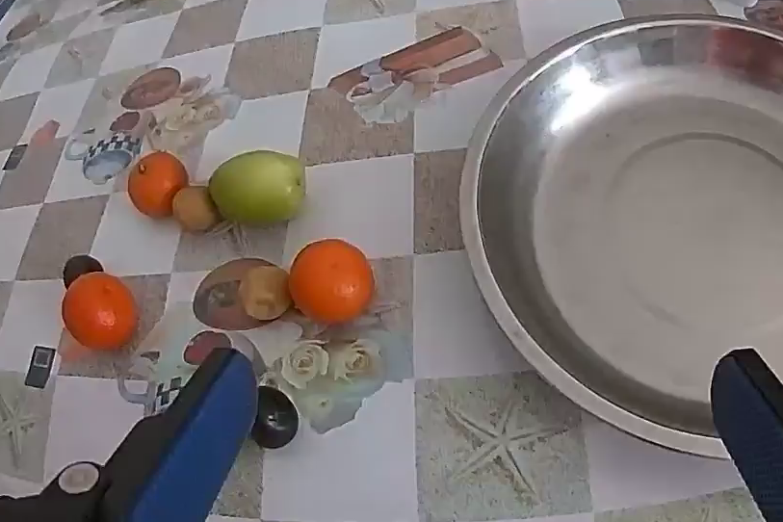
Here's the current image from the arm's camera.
**The tangerine seen at (x=329, y=274) needs to end up where the round steel dish seen at (x=677, y=192) is; how far left/right, up/down and forward/back should it go by the camera's axes? Measure in millimeters. No need to be exact. Count right and up and forward as positive.**
[159, 34, 41]

**Would the tangerine seen at (x=329, y=274) be too wide to fit between fingers spread 81 mm apart? (yes/no)**
no

